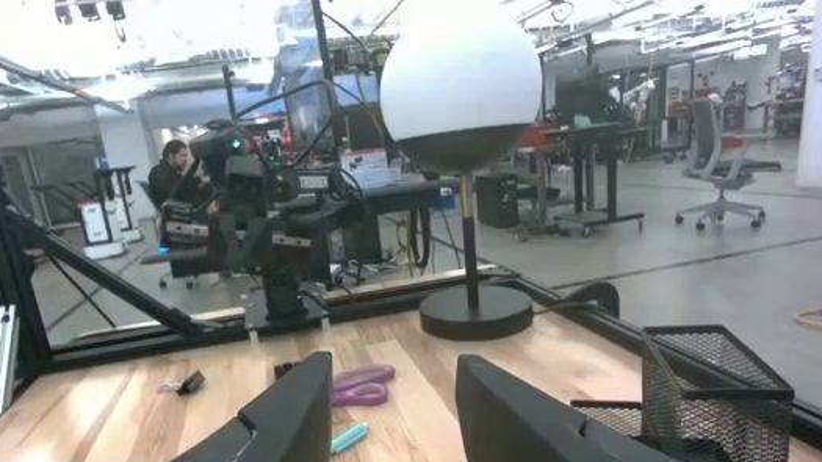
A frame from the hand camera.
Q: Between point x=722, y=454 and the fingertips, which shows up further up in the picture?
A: The fingertips.
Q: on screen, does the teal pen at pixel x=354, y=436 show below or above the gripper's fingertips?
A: Below.
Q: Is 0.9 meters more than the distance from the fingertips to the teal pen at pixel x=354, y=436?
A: Yes.
